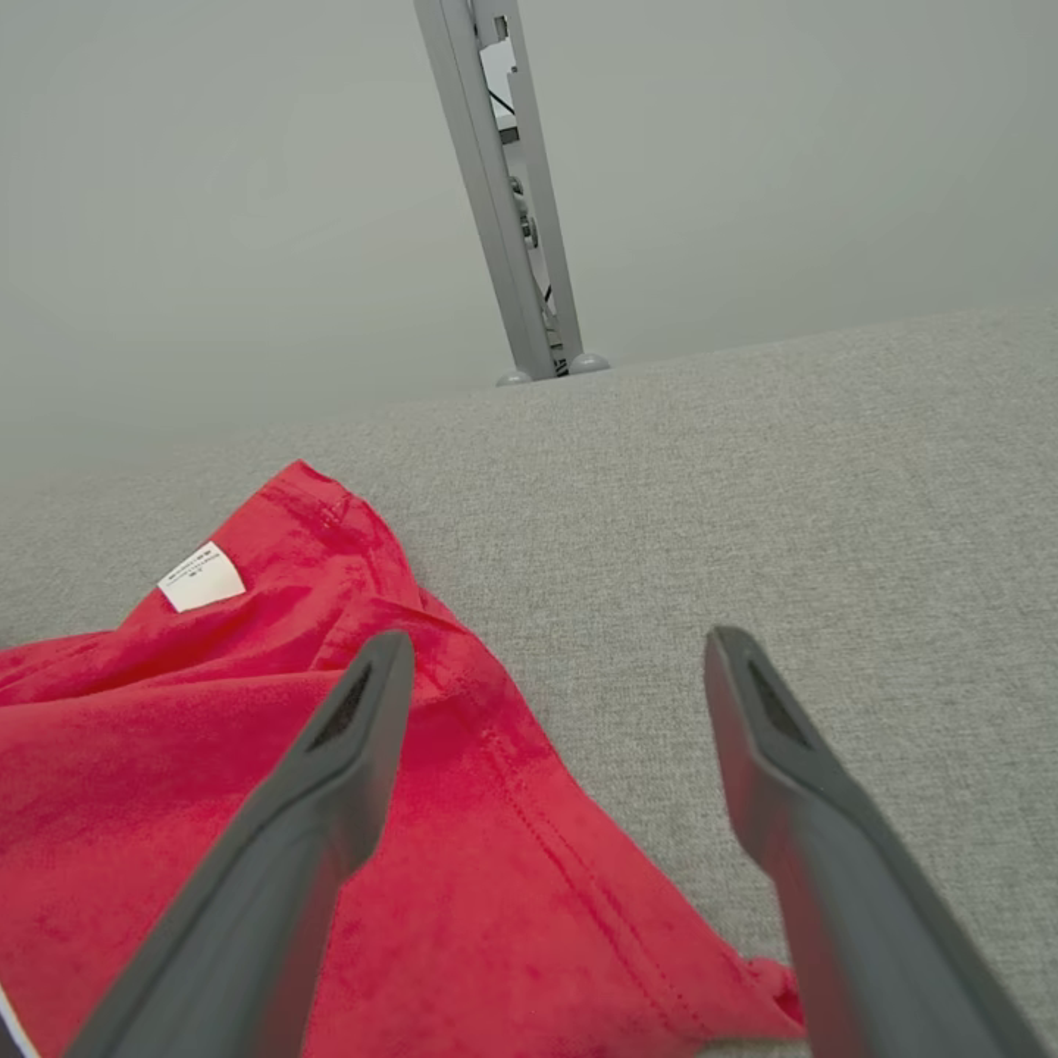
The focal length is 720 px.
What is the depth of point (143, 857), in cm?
17.0
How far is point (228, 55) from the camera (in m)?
0.509
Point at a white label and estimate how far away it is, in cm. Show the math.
Location: (206, 582)
Opposite edges: (174, 605), (230, 563)
Size in the image = √((230 − 174)² + (605 − 563)²) = 70 px
Actual size ≈ 2.4 cm
Distance = focal length × actual size ÷ size in the image = 720 × 2.4 ÷ 70 = 24.7 cm
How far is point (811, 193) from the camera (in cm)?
56.1
